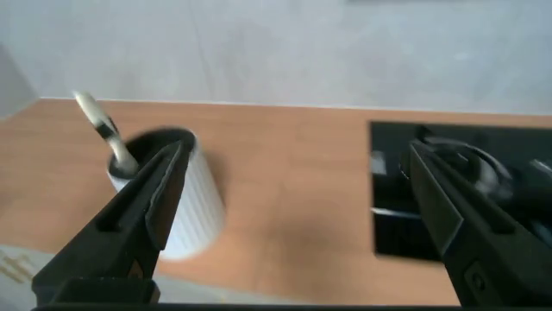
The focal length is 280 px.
distance from camera to the spot at (264, 29)?
0.753 m
For this image, determine the depth of the spot at (55, 168).
0.746 m
Range to the spot at (297, 204)?
0.581 m
Check whether the distance from the camera to the spot at (91, 53) is below 0.7 m. Answer yes or no.
no
Less than 2 m from the camera: is that where the spot at (117, 72) is? Answer yes or no.
yes
Which is nearer in depth, the spot at (403, 86) or the spot at (339, 214)?
the spot at (339, 214)
The spot at (297, 204) is how far from the spot at (91, 53)?
0.870 m
